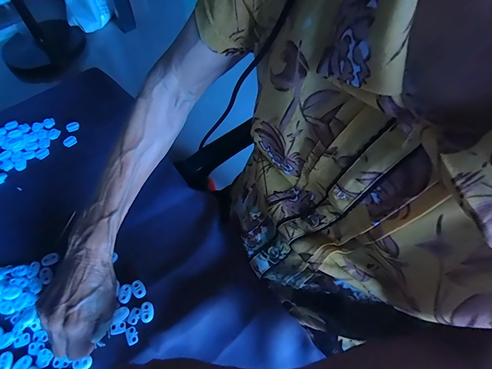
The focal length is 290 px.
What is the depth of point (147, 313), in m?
0.337
